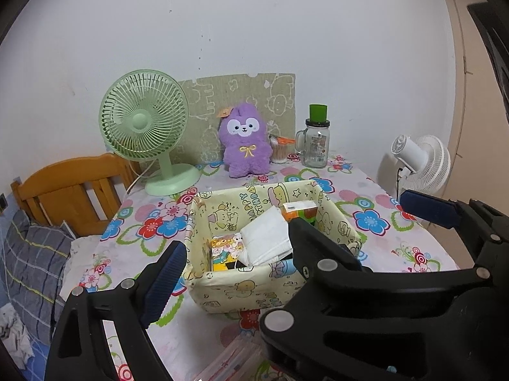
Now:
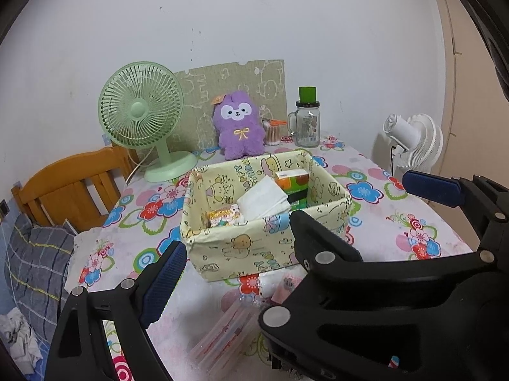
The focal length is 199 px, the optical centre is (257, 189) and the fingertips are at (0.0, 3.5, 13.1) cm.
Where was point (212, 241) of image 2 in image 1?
[215, 285]
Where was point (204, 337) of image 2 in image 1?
[203, 370]
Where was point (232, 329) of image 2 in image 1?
[232, 366]
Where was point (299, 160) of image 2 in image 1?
[307, 190]
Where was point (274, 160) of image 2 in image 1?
[282, 189]
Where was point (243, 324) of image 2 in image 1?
[243, 360]
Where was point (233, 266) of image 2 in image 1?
[234, 304]
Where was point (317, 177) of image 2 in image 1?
[327, 212]
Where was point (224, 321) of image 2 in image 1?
[224, 358]
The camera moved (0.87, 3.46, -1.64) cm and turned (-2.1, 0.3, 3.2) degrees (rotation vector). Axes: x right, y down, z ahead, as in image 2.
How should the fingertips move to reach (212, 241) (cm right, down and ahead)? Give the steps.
Match in image 1: (215, 285)
Lens distortion: too large to triangulate
Estimated depth ~ 18.8 cm
Right of the camera ~ -4.4 cm
Down from the camera ~ 5.2 cm
Offset = (right, down, depth) - fingertips = (-4.4, 5.2, 18.8) - (0.0, 3.5, 13.1) = (-4.4, 1.7, 5.7) cm
Between the fingers? no
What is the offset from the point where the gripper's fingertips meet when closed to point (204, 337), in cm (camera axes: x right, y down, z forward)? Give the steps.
Match in image 1: (203, 370)
Lens distortion: too large to triangulate
Estimated depth ~ 15.8 cm
Right of the camera ~ -5.5 cm
Down from the camera ~ 15.4 cm
Offset = (right, down, depth) - fingertips = (-5.5, 15.4, 15.8) - (0.0, 3.5, 13.1) = (-5.5, 11.9, 2.7) cm
Between the fingers? no
